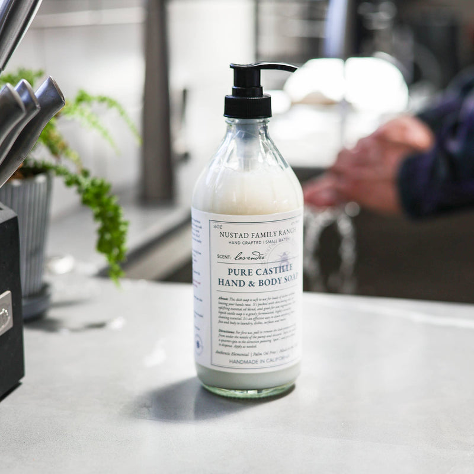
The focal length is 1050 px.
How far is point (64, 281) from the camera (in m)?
0.994
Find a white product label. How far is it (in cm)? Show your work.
Location: (247, 290)
Edges: (247, 215), (247, 372)
Apparent size = 372 - 215 = 157 px
Real size ≈ 10.6 cm
Distance = focal length * real size / apparent size = 1050 * 10.6 / 157 = 70.9 cm
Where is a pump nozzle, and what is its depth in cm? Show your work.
Location: (250, 90)
Edges: (234, 117), (269, 61)
Apparent size = sqrt((269 - 234)^2 + (117 - 61)^2) = 66 px
Real size ≈ 4.4 cm
Distance = focal length * real size / apparent size = 1050 * 4.4 / 66 = 70.0 cm
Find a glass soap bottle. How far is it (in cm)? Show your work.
Location: (248, 253)
Edges: (248, 396), (250, 64)
Apparent size = sqrt((250 - 248)^2 + (396 - 64)^2) = 332 px
Real size ≈ 22.4 cm
Distance = focal length * real size / apparent size = 1050 * 22.4 / 332 = 70.8 cm
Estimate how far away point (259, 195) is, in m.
0.694
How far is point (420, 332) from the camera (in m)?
0.867
